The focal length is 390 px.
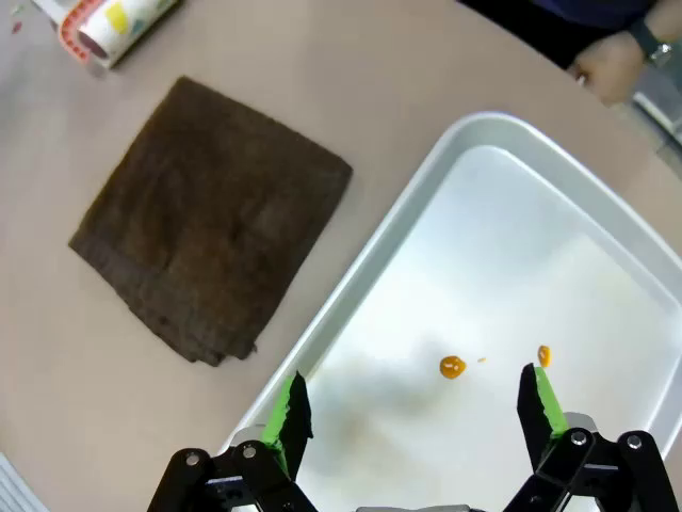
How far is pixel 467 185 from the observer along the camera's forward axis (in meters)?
0.257

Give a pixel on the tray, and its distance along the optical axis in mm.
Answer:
[597,213], 248 mm

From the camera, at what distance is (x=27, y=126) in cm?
28.0

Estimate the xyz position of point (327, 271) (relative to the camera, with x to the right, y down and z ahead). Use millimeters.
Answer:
(-5, 2, 250)

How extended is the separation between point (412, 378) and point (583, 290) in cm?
14.2

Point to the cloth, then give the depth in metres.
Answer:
[208,219], 0.251 metres

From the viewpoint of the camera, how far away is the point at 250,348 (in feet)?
0.799

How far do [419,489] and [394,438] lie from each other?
0.135 feet

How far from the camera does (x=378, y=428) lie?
0.234m

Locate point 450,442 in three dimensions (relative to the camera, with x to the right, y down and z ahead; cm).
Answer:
(7.5, 11.4, 23.0)

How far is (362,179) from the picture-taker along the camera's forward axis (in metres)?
0.260

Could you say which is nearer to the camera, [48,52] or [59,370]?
[59,370]

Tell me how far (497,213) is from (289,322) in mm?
160

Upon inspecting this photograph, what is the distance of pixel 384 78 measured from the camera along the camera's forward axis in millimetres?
273

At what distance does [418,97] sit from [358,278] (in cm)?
14.8

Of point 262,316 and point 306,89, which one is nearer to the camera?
point 262,316

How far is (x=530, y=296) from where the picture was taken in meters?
0.244

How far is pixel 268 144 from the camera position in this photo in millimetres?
260
